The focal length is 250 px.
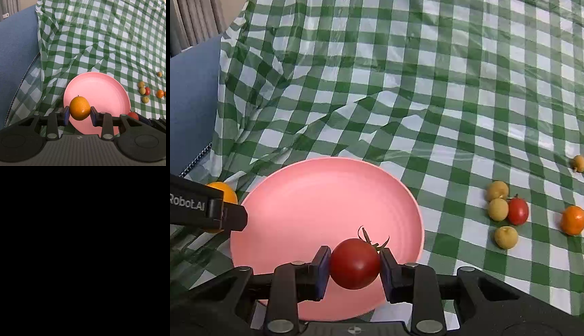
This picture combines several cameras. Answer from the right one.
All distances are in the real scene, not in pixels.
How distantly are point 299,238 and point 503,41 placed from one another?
1.656ft

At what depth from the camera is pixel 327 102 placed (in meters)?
0.444

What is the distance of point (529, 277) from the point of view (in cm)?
22.2

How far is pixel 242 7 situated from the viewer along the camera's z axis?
0.418 metres

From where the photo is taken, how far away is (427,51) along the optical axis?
455 mm

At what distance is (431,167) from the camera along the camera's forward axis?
344 mm

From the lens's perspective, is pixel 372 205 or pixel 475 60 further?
pixel 475 60

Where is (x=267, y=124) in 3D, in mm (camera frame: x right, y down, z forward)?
(-181, -76, 390)

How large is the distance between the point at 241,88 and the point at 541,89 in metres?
0.550

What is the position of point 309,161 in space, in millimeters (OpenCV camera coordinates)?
(-83, -9, 307)

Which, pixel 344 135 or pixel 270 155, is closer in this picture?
pixel 270 155

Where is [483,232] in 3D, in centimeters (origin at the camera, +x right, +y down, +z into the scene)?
(12.5, 7.2, 26.8)

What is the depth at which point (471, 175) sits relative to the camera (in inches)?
13.20

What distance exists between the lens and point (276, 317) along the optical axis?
5.5 centimetres

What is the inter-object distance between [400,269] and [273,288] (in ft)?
0.184

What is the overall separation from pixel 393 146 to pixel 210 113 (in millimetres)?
279

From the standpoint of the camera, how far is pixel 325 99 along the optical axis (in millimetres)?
448

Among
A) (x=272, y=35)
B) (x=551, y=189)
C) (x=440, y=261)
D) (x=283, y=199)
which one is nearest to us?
(x=440, y=261)

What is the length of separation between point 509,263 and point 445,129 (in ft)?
0.789

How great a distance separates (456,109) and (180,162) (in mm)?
460

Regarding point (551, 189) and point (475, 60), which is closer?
point (551, 189)

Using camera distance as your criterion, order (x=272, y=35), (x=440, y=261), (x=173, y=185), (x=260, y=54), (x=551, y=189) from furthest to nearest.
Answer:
(x=272, y=35)
(x=260, y=54)
(x=551, y=189)
(x=440, y=261)
(x=173, y=185)

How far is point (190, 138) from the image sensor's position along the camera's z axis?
0.282m
